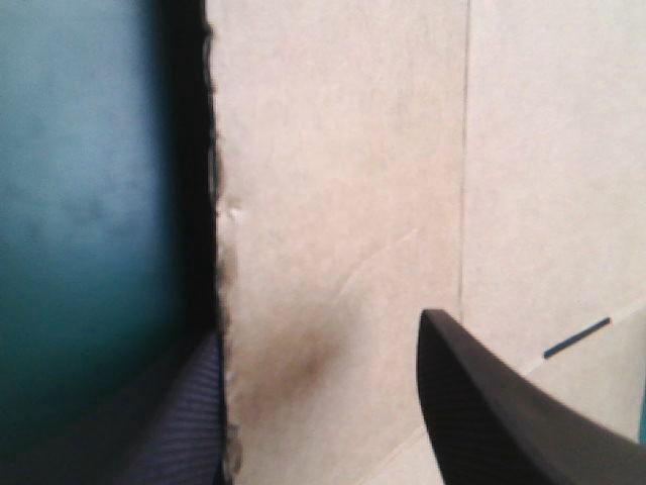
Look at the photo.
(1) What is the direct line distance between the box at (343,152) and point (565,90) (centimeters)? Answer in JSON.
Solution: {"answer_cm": 10.1}
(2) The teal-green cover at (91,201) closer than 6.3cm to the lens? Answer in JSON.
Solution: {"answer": false}
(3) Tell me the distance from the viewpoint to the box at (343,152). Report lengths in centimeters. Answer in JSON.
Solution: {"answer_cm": 12.5}
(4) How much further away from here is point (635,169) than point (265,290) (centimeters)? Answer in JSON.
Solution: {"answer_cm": 10.4}
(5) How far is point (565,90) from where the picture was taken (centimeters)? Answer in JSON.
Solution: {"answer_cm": 17.8}
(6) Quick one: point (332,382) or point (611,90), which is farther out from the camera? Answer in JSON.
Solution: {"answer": "point (611,90)"}
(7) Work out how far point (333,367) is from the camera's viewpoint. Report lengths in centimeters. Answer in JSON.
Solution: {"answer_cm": 13.6}
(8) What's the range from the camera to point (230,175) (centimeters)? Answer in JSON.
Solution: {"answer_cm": 10.7}
